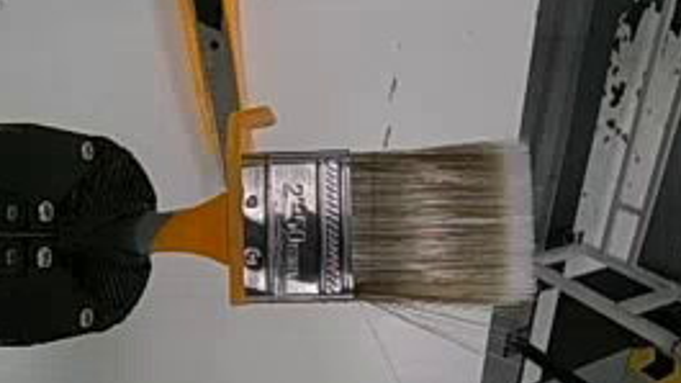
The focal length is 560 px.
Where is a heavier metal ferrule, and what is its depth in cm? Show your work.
Location: (296, 183)
Edges: (295, 155), (299, 299)
Size in pixels = √((299 - 295)² + (299 - 155)²) = 144 px
Real size ≈ 4.7 cm
Distance from the camera = focal length · real size / size in pixels = 560 · 4.7 / 144 = 18.3 cm
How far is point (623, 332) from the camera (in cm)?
223.8
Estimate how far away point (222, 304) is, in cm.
41.1
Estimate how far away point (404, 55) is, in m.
0.405
